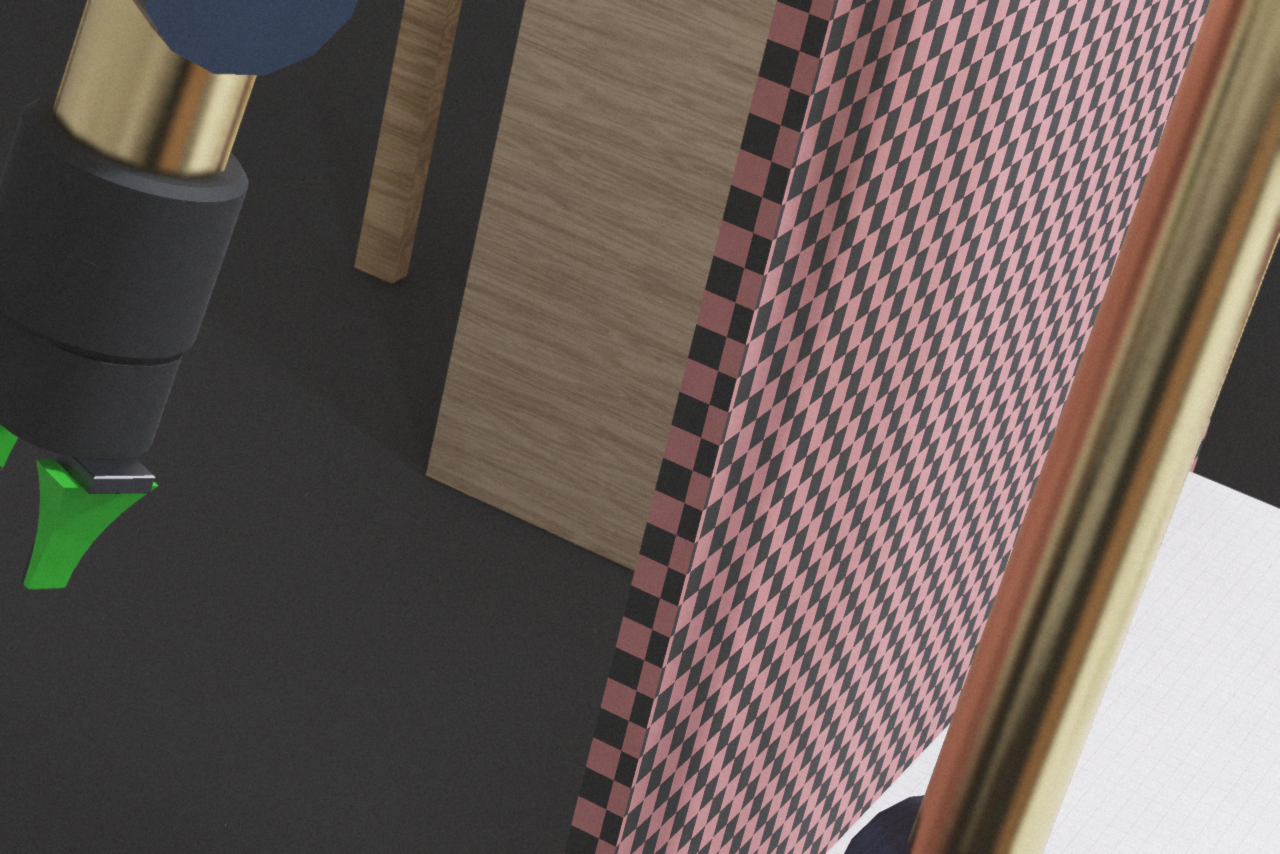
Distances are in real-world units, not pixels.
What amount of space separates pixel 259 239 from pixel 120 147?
8.882 ft

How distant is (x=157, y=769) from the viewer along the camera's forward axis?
257.4 centimetres

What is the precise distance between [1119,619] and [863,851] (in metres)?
0.155

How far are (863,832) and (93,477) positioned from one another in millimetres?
455

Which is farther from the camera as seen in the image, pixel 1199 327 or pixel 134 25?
pixel 1199 327

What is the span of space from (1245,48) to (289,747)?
1721 millimetres

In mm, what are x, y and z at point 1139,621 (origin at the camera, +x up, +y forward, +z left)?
(-112, 1767, -288)

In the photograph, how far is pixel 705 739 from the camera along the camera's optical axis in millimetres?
1226

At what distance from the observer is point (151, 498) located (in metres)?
2.970

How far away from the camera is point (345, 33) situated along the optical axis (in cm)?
419.8

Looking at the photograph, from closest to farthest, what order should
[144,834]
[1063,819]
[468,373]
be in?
[1063,819] → [144,834] → [468,373]

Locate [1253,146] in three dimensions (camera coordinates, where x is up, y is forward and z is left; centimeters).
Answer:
(9.7, 106.3, -21.3)

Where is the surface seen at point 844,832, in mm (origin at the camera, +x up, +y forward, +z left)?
(-199, 1503, -100)

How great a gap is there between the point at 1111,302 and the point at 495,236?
1.915 m

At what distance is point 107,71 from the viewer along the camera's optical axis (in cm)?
85.6

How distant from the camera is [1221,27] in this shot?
1060 millimetres

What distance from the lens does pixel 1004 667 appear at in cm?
116.2

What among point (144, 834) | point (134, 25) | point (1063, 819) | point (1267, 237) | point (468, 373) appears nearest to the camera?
point (134, 25)

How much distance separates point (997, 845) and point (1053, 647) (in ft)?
0.292

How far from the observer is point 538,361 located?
3.016 m

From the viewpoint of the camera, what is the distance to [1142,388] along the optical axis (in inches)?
43.48

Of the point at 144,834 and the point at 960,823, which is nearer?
the point at 960,823
